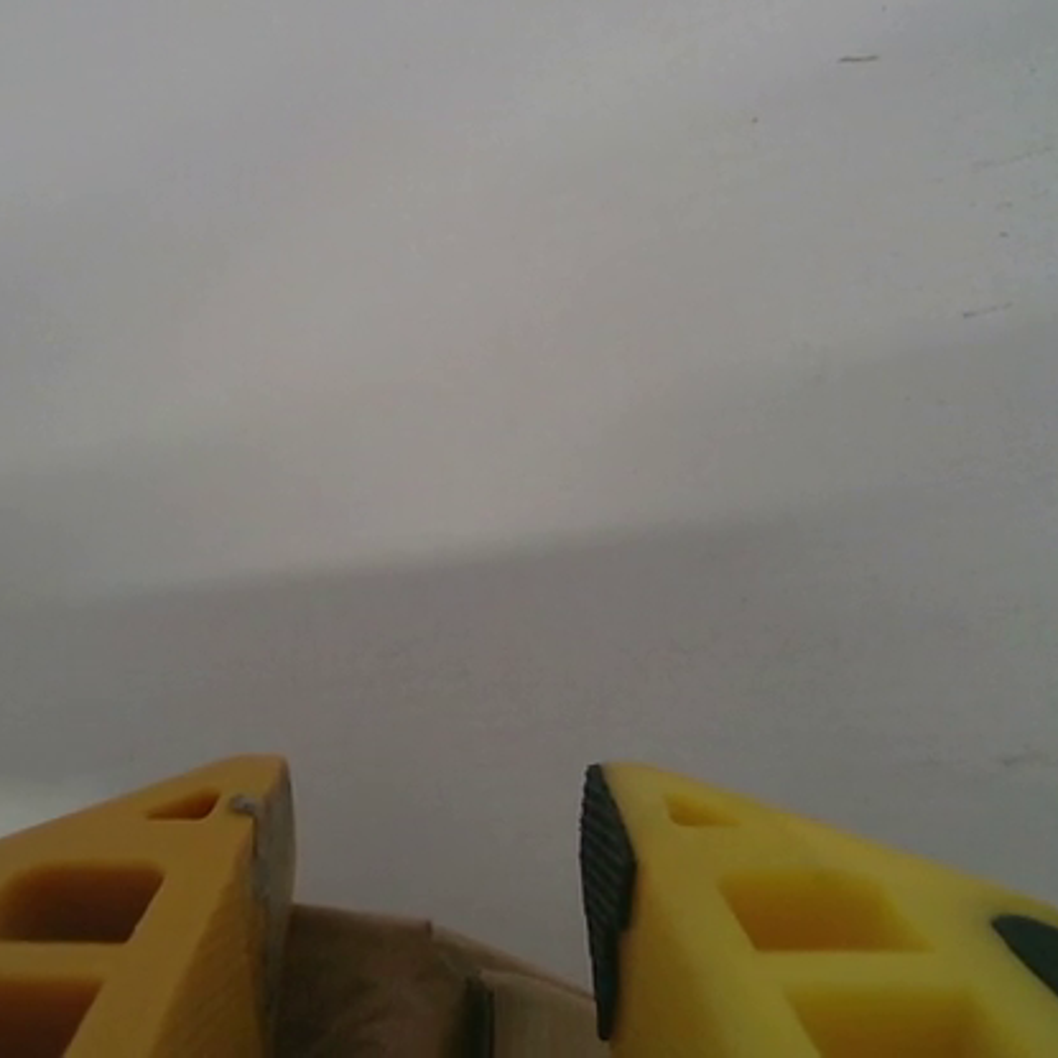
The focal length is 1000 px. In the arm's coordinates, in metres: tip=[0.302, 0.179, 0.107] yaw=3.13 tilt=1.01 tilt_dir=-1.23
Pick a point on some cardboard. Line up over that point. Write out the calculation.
Cardboard: pixel (386, 987)
Spot straight below the gripper: (719, 875)
Error right in the picture ≈ -0.008 m
Error up in the picture ≈ -0.014 m
Picture right, in the arm's axes = (cos(yaw), sin(yaw)) = (cos(3.13), sin(3.13)) = (-1.000, 0.012)
Picture up, in the arm's axes = (-sin(yaw), cos(yaw)) = (-0.012, -1.000)
Move = error right × picture right + error up × picture up = -0.008 × (-1.000, 0.012) + (-0.014) × (-0.012, -1.000) = (0.008, 0.014) m
New position = tip + move = (0.302, 0.179) + (0.008, 0.014) = (0.310, 0.193) m
Distance to move = √(0.008² + 0.014²) = 0.016 m
Already lined up (within 0.02 m)? 0.016 < 0.02, so yes
